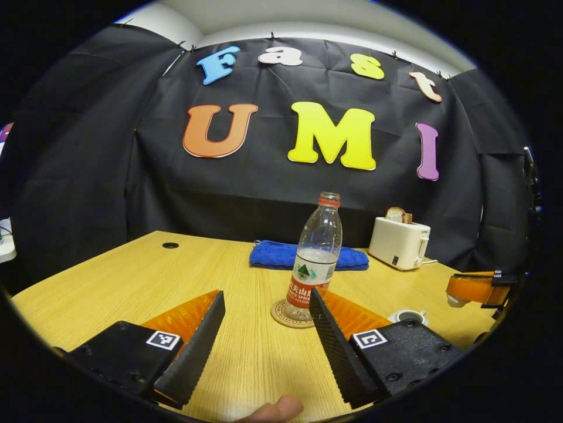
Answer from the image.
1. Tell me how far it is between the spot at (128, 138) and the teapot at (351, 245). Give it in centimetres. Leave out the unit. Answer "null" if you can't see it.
null
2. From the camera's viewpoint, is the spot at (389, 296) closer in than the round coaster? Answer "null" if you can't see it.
no
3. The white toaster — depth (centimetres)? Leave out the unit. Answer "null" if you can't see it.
47.8
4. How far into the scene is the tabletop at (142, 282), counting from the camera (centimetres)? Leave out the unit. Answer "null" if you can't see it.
24.9
